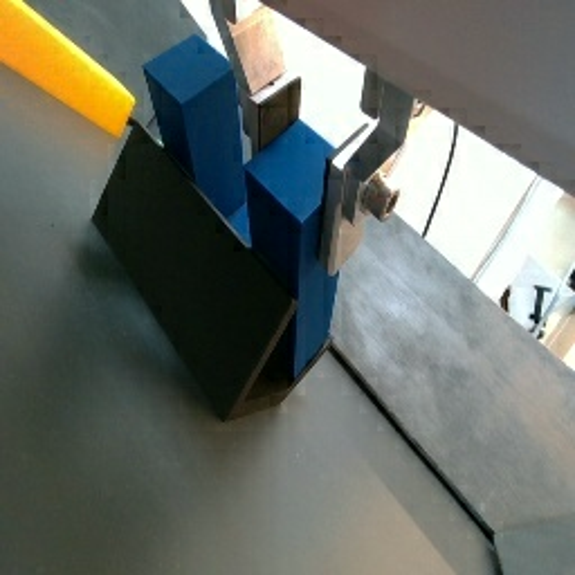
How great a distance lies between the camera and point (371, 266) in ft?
1.416

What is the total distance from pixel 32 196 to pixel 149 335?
7.9 cm

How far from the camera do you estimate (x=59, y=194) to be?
0.618ft

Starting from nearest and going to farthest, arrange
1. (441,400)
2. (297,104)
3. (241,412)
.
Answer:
(297,104)
(241,412)
(441,400)

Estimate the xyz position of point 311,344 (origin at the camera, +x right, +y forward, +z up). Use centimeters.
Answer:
(1.6, 18.4, -2.1)

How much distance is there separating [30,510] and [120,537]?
0.020 metres

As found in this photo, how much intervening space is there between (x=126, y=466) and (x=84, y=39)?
0.456 metres

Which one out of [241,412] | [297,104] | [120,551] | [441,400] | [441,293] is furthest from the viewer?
[441,293]

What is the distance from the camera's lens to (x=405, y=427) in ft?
1.095

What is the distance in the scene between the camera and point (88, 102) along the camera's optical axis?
338 mm

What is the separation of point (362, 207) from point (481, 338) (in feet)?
1.163

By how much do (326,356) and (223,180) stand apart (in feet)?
0.677

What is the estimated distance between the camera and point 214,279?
6.17 inches

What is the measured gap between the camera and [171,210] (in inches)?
6.73

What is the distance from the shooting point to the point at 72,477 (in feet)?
0.282

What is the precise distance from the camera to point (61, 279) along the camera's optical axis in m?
0.138

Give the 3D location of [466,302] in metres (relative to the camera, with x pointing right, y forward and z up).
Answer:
(0.224, 0.422, -0.011)

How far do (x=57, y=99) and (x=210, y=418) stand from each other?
299 mm

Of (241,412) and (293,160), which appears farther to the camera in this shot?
(241,412)

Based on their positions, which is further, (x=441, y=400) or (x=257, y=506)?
(x=441, y=400)

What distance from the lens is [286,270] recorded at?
0.457ft

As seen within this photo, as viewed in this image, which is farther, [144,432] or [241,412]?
[241,412]

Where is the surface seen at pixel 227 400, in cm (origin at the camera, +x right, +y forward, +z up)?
(-2.2, 14.9, -3.5)
